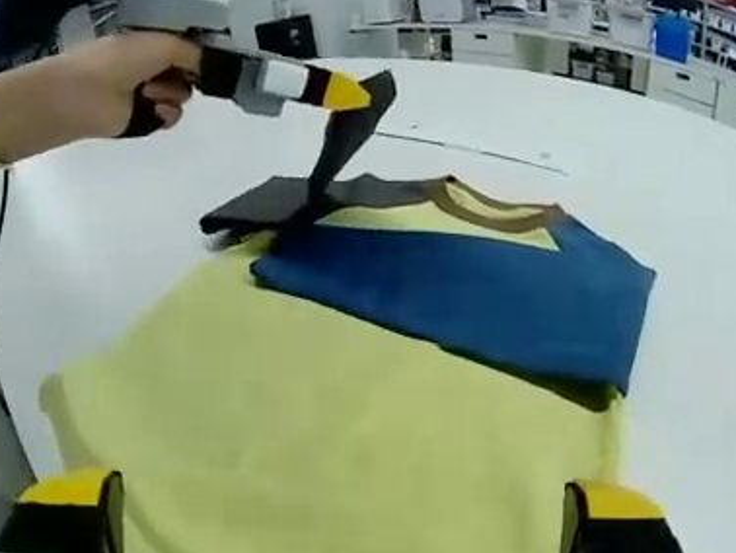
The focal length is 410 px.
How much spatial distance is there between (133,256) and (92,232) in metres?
0.138

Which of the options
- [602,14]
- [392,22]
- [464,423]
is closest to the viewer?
[464,423]

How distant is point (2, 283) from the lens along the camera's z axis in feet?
1.317

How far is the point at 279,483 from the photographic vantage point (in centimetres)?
19.6

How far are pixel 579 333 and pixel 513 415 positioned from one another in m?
0.075

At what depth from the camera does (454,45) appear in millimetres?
2147

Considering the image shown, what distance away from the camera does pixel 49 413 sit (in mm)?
235

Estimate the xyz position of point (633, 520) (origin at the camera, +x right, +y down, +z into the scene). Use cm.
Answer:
(6.7, 5.8, 7.1)

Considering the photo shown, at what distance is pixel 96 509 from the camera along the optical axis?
0.228 feet

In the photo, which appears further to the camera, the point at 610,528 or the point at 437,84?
the point at 437,84

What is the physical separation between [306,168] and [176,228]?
0.178 metres

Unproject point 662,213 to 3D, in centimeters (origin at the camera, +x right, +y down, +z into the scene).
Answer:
(31.8, -7.0, 35.4)

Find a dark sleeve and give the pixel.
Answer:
(275, 201)

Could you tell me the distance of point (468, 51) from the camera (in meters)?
2.123

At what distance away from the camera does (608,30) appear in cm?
167.3

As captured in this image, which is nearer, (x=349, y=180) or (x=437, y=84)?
(x=349, y=180)

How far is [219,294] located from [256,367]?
3.57 inches

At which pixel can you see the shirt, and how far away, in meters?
(353, 435), 0.217 meters

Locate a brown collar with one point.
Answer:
[479, 201]

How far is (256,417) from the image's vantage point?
230 mm
